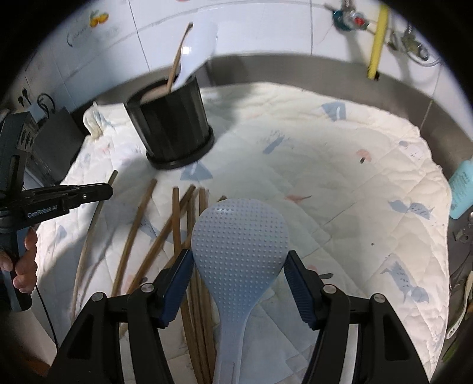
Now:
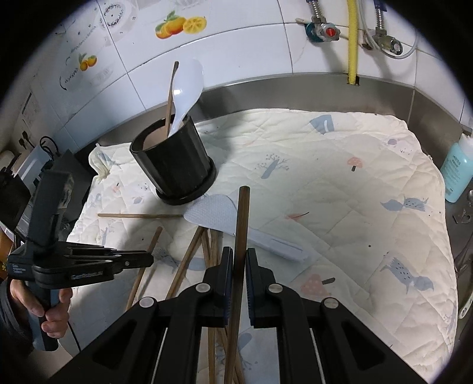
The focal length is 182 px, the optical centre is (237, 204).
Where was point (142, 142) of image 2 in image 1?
[140, 98]
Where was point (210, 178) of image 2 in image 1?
[206, 146]
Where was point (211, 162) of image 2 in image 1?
[210, 130]
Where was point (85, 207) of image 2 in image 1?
[73, 167]
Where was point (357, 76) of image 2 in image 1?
[377, 72]
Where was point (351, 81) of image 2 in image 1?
[371, 75]
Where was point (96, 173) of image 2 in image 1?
[89, 133]
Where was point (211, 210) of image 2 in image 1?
[202, 179]
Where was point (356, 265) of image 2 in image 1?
[356, 263]
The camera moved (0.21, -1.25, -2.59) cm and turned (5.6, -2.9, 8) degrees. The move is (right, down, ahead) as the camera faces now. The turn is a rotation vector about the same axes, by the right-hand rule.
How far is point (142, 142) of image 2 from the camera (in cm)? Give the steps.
Same point in image 1: (140, 98)
Lens distortion: too large to triangulate
Depth ≈ 25.6 cm
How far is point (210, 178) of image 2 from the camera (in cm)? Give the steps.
Same point in image 1: (206, 146)
Lens distortion: small
With the camera's turn undone = (206, 146) rotated by (-5.6, 2.9, -8) degrees = (210, 169)
Parallax in y = 169 − 178 = -9 px, too small to triangulate
Depth ≈ 28.3 cm
